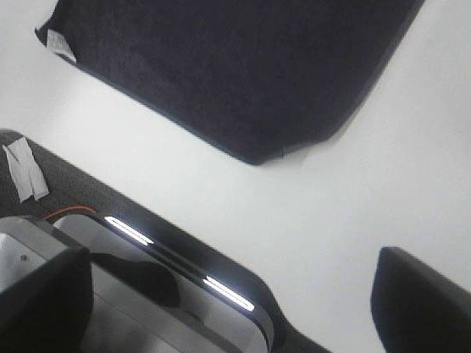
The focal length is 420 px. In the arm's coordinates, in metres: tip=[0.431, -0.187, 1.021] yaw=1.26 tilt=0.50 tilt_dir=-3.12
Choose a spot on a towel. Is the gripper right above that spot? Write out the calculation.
Towel: pixel (241, 55)
Going straight down, the gripper lands at: (276, 232)
Error right in the picture ≈ -0.034 m
Error up in the picture ≈ 0.172 m
Picture right, in the arm's axes = (cos(yaw), sin(yaw)) = (cos(1.26), sin(1.26)) = (0.306, 0.952)
Picture up, in the arm's axes = (-sin(yaw), cos(yaw)) = (-0.952, 0.306)
Move = error right · picture right + error up · picture up = -0.034 · (0.306, 0.952) + 0.172 · (-0.952, 0.306) = (-0.174, 0.020) m
Target = tip + move = (0.431, -0.187) + (-0.174, 0.020) = (0.257, -0.167) m
Length of the move = √((-0.174)² + 0.020²) = 0.175 m
Lined up (within 0.02 m)? 0.175 ≥ 0.02, so no
